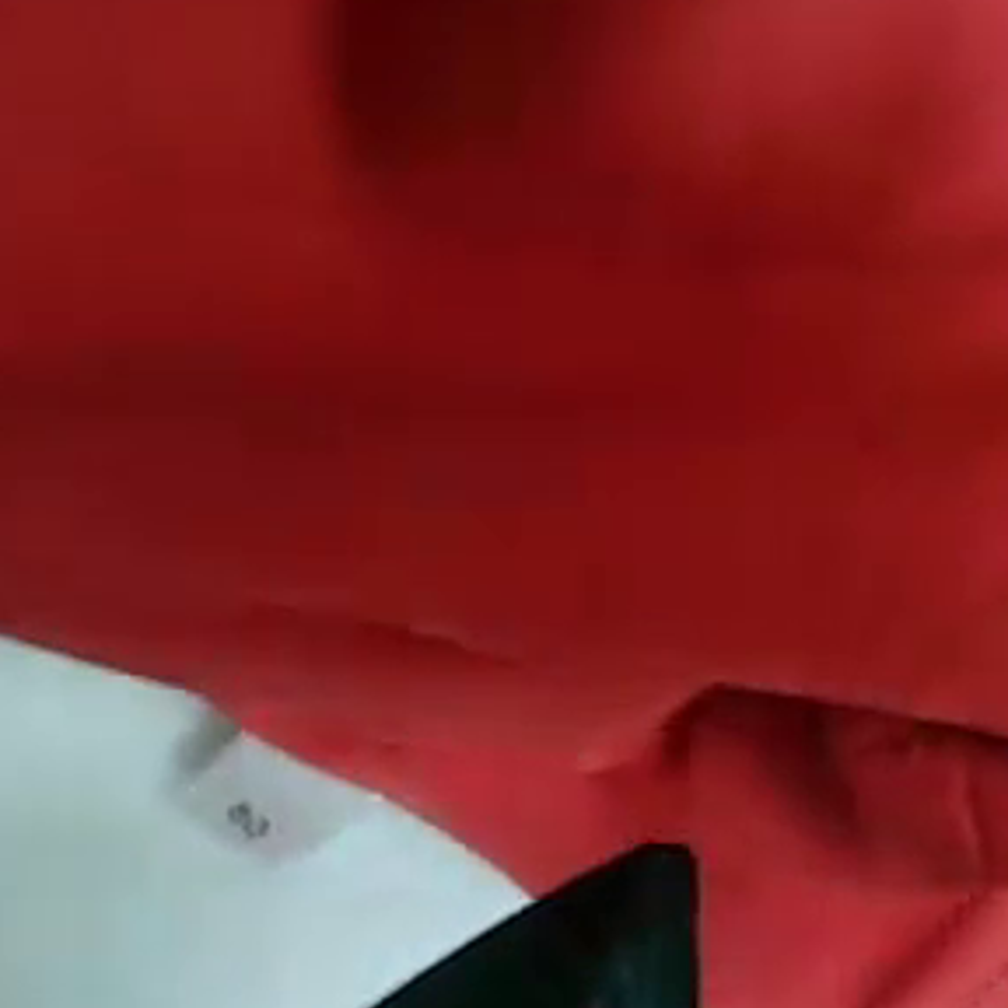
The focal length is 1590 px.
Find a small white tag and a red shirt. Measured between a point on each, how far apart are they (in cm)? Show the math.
Small white tag: pixel (274, 806), depth ~ 16.9 cm
Red shirt: pixel (320, 159), depth ~ 14.5 cm
Gap across the image ~ 6.2 cm
Depth gap = 16.9 - 14.5 = 2.4 cm
Total distance = sqrt(gap across the image**2 + depth gap**2) = sqrt(6.2**2 + 2.4**2) = 6.6 cm
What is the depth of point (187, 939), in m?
0.172
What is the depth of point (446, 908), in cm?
17.2
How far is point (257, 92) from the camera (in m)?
0.144
